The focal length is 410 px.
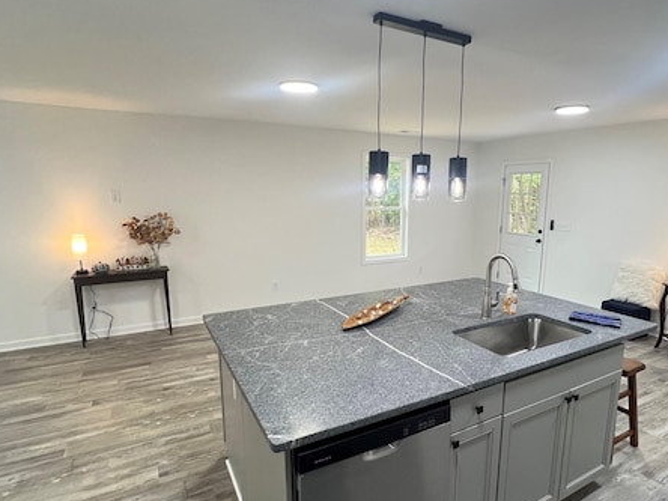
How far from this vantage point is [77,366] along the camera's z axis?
383cm

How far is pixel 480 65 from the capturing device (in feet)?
7.93

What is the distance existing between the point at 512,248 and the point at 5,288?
19.7ft

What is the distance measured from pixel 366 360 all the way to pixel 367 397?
0.33 metres

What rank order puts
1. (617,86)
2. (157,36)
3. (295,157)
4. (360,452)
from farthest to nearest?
1. (295,157)
2. (617,86)
3. (157,36)
4. (360,452)

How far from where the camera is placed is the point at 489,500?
162 cm

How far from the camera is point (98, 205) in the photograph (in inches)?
173

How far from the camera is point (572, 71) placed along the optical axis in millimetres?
2436

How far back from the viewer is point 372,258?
5830 mm

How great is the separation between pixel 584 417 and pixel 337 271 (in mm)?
3968

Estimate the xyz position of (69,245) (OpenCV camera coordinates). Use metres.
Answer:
(-2.58, -0.03, 4.35)

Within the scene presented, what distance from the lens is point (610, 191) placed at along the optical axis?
4.45 metres

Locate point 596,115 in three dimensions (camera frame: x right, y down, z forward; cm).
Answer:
(260, -133, 378)

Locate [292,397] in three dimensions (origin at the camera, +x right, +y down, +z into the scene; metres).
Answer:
(-0.13, 0.51, 1.39)

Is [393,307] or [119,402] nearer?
[393,307]

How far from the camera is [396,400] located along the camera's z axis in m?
1.33

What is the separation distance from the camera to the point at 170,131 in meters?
4.57

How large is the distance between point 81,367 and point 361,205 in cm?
359

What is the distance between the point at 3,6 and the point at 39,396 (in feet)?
8.74

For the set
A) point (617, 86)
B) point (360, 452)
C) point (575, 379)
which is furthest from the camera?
point (617, 86)

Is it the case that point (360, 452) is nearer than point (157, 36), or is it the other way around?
point (360, 452)

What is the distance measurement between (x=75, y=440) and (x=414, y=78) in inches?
126
